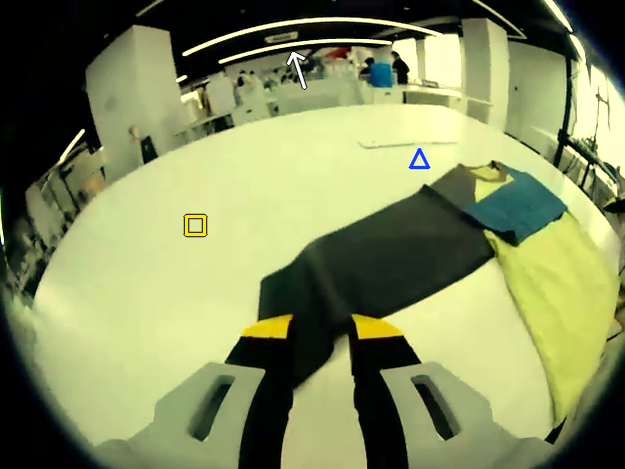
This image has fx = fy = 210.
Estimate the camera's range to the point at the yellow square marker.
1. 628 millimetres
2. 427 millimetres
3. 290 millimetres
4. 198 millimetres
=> 3.
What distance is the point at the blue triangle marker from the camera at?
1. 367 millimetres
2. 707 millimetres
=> 1.
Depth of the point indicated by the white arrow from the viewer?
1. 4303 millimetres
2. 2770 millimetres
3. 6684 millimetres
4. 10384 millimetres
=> 1.
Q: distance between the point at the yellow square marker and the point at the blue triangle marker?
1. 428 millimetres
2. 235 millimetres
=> 1.
